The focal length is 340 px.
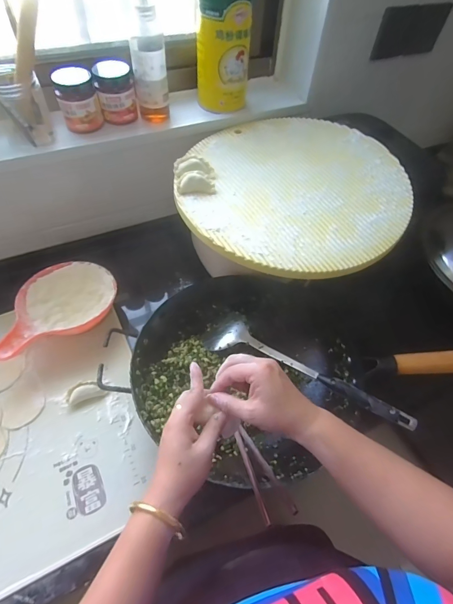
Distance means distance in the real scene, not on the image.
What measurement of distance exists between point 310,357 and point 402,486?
0.971 ft

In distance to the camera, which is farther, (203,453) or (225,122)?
(225,122)

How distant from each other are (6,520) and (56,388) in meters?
0.190

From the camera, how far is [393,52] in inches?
29.30

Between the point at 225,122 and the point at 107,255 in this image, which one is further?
the point at 107,255

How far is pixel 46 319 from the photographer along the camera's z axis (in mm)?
646

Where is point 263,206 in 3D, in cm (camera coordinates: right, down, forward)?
(6.1, -15.8, 56.7)

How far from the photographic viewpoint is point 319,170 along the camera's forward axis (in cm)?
62.4

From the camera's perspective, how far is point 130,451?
526 mm

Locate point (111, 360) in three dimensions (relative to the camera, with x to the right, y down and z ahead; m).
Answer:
(-0.207, 0.105, 0.615)

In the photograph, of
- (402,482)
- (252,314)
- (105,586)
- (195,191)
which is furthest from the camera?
(252,314)

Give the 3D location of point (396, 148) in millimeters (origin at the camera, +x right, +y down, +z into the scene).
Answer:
(366, -328, 739)

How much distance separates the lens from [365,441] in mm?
345

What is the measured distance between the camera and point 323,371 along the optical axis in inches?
22.81

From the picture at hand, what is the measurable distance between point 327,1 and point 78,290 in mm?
693

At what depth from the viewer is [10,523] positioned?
18.33 inches

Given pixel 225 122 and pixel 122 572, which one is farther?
pixel 225 122

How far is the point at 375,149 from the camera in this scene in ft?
2.101

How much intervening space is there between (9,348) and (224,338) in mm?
353

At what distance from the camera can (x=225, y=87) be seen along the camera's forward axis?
0.658 metres

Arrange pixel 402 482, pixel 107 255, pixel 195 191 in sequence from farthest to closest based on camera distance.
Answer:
pixel 107 255
pixel 195 191
pixel 402 482

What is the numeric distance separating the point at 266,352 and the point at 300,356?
9.5 cm

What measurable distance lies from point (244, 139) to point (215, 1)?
8.43 inches
